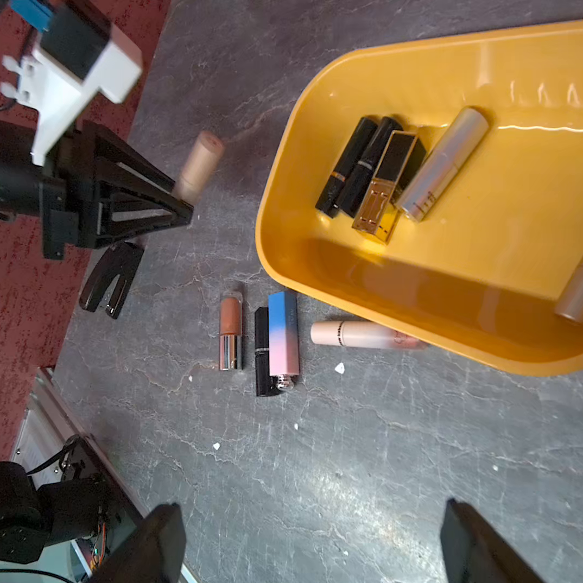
* **sideways alignment to the pale tube at 357,334:** Right 0.036 metres.
* **axial distance tip to the pale tube at 357,334:** 0.182 metres.
